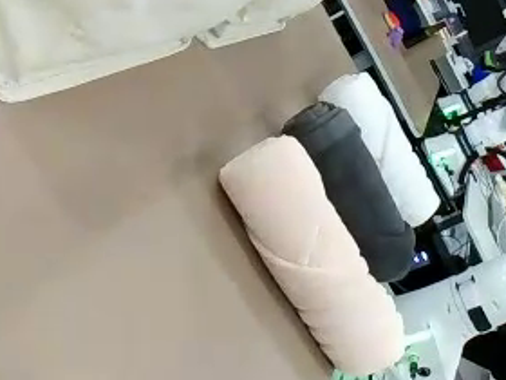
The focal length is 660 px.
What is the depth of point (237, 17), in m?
0.613
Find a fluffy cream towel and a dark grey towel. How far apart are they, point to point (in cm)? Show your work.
Fluffy cream towel: pixel (273, 187), depth ≈ 51.1 cm
Dark grey towel: pixel (322, 129), depth ≈ 65.7 cm
Difference in the image plane ≈ 7.6 cm
Depth difference = 65.7 − 51.1 = 14.6 cm
Distance = √(difference in the image plane² + depth difference²) = √(7.6² + 14.6²) = 16.5 cm
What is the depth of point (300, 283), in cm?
52.7
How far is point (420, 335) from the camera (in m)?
1.048
